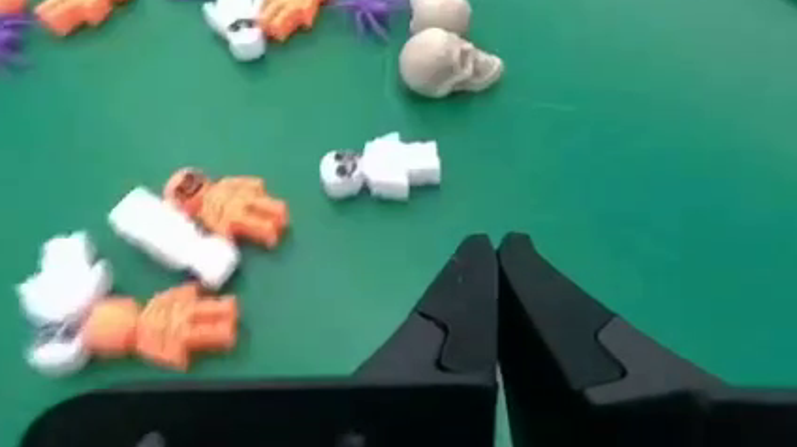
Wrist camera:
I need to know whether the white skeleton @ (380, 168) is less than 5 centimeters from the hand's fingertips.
nope
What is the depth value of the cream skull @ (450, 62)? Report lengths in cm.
18.8 centimeters
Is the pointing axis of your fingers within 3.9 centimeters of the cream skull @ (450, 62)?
yep
